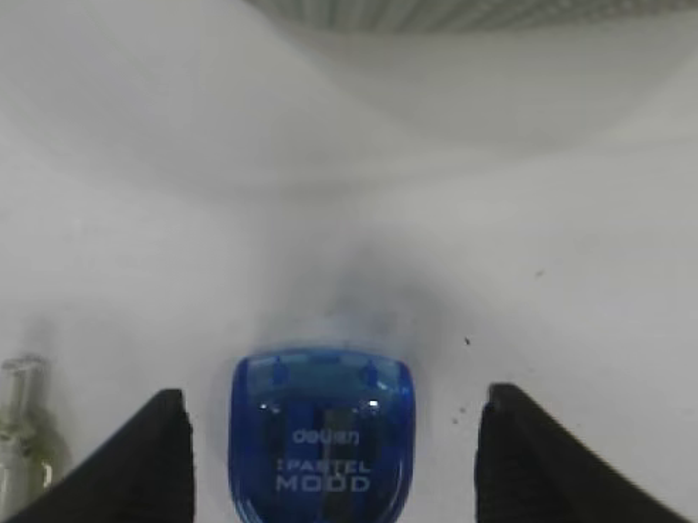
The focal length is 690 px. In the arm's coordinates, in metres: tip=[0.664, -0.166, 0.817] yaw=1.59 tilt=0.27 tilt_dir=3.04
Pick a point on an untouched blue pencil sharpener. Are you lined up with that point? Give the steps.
Untouched blue pencil sharpener: at (321, 455)
Spot straight below the gripper: (327, 377)
Gap right in the image ≈ -0.001 m
Gap up in the image ≈ -0.014 m
Image right, in the arm's axes = (cos(yaw), sin(yaw)) = (cos(1.59), sin(1.59)) = (-0.019, 1.000)
Image up, in the arm's axes = (-sin(yaw), cos(yaw)) = (-1.000, -0.019)
Move = gap right * image right + gap up * image up = -0.001 * (-0.019, 1.000) + (-0.014) * (-1.000, -0.019) = (0.014, -0.001) m
Target = tip + move = (0.664, -0.166) + (0.014, -0.001) = (0.678, -0.167) m
Length of the move = sqrt(0.014^2 + (-0.001)^2) = 0.014 m
Lined up (within 0.02 m)? 0.014 < 0.02, so yes
